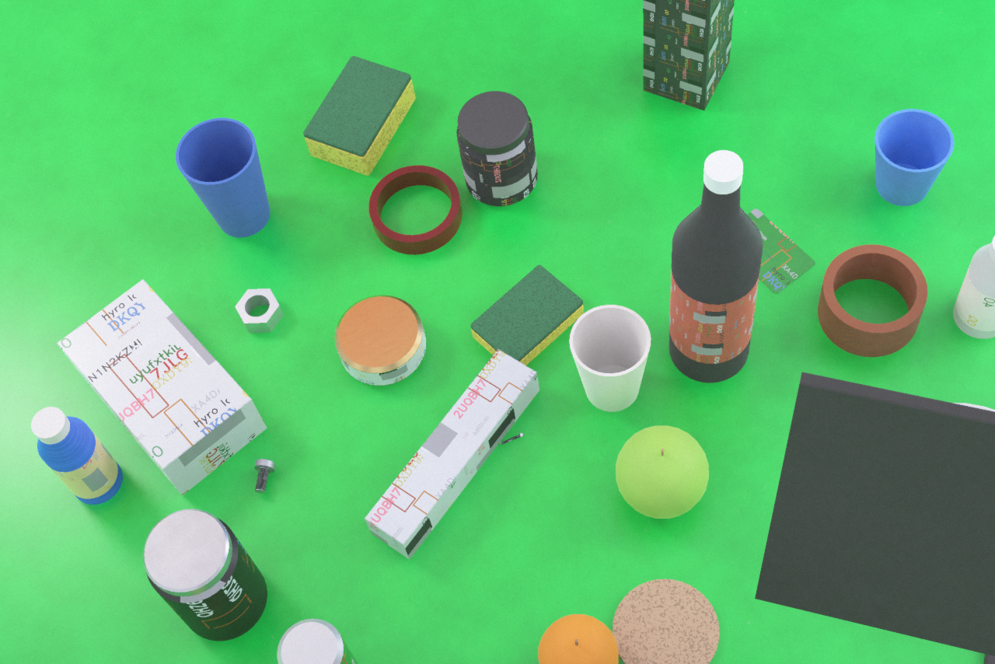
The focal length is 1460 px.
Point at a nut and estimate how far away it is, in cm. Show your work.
Pixel: (255, 301)
Edge pixels: (248, 290), (270, 331)
Size in pixels = sqrt((270 - 248)**2 + (331 - 290)**2) = 47 px
True size ~ 4.8 cm
Depth = focal length * true size / size in pixels = 1460 * 4.8 / 47 = 149.1 cm
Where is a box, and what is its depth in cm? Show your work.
Pixel: (452, 454)
Edge pixels: (384, 542), (521, 363)
Size in pixels = sqrt((521 - 384)**2 + (542 - 363)**2) = 225 px
True size ~ 20.8 cm
Depth = focal length * true size / size in pixels = 1460 * 20.8 / 225 = 135.0 cm
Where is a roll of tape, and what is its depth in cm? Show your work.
Pixel: (407, 180)
Edge pixels: (372, 220), (459, 199)
Size in pixels = sqrt((459 - 372)**2 + (220 - 199)**2) = 89 px
True size ~ 9.1 cm
Depth = focal length * true size / size in pixels = 1460 * 9.1 / 89 = 149.3 cm
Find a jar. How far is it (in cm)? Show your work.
Pixel: (204, 574)
Edge pixels: (169, 606), (240, 543)
Size in pixels = sqrt((240 - 169)**2 + (606 - 543)**2) = 95 px
True size ~ 7.6 cm
Depth = focal length * true size / size in pixels = 1460 * 7.6 / 95 = 116.8 cm
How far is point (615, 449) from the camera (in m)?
1.354
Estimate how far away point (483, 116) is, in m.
1.420
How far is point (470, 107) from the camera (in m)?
1.426
